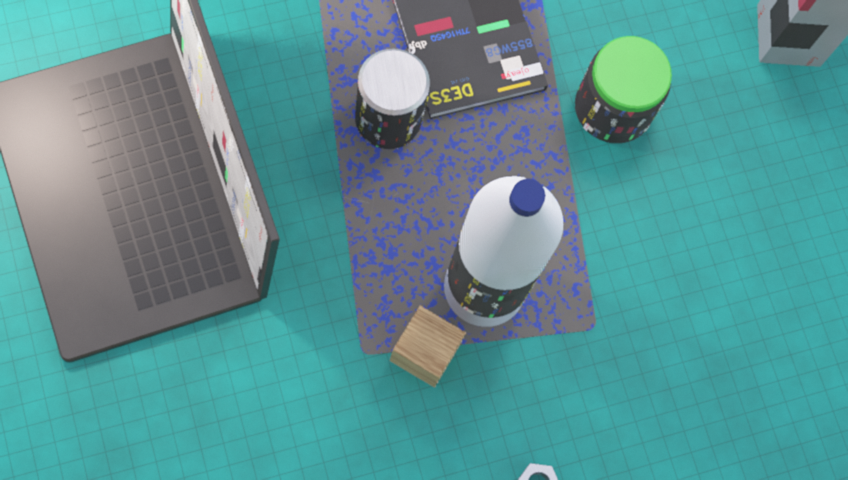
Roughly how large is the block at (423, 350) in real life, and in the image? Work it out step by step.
Actual span ≈ 6.5 cm
Endpoints: (411, 372), (443, 319)
Apparent span = sqrt((443 - 411)^2 + (372 - 319)^2) = 62 px
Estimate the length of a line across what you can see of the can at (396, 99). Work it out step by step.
Actual span ≈ 7.0 cm
Endpoints: (357, 95), (425, 102)
Apparent span = sqrt((425 - 357)^2 + (102 - 95)^2) = 68 px
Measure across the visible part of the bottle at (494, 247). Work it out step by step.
Actual span ≈ 8.6 cm
Endpoints: (462, 228), (539, 274)
Apparent span = sqrt((539 - 462)^2 + (274 - 228)^2) = 90 px
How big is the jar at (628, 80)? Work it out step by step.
Actual span ≈ 12.4 cm
Endpoints: (599, 139), (648, 40)
Apparent span = sqrt((648 - 599)^2 + (139 - 40)^2) = 110 px
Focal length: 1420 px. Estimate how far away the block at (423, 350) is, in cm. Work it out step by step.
Distance from the camera = focal length * actual span / apparent span = 1420 * 6.5 / 62 = 148.9 cm
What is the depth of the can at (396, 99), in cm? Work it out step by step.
Distance from the camera = focal length * actual span / apparent span = 1420 * 7.0 / 68 = 146.2 cm
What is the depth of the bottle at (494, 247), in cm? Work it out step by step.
Distance from the camera = focal length * actual span / apparent span = 1420 * 8.6 / 90 = 135.7 cm
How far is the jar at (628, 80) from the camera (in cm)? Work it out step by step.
Distance from the camera = focal length * actual span / apparent span = 1420 * 12.4 / 110 = 160.1 cm
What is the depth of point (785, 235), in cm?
156.8
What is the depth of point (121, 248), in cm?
149.0
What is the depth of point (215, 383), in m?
1.47
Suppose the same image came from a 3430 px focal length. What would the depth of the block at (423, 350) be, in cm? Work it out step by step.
Distance from the camera = focal length * actual span / apparent span = 3430 * 6.5 / 62 = 359.6 cm
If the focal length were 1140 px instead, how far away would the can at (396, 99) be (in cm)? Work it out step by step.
Distance from the camera = focal length * actual span / apparent span = 1140 * 7.0 / 68 = 117.4 cm
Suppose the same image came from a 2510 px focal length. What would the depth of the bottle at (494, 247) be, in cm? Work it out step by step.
Distance from the camera = focal length * actual span / apparent span = 2510 * 8.6 / 90 = 239.8 cm
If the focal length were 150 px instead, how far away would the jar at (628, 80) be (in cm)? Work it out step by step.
Distance from the camera = focal length * actual span / apparent span = 150 * 12.4 / 110 = 16.9 cm
